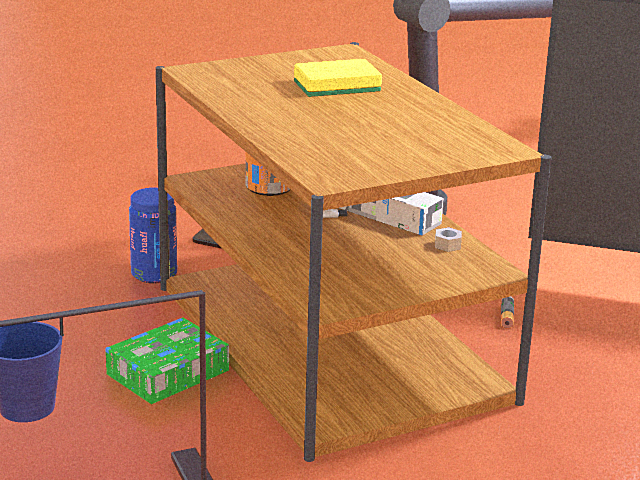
The jar at (149, 235) is at a depth of 1.9 m.
Measured from the camera, the sponge at (337, 77) is 1.7 m away.
Comparing how far the surface at (115, 240) and the surface at (400, 358) are from the camera, the farther is the surface at (115, 240).
Along the camera's viewing axis, the battery at (507, 312) is 1.9 m out.
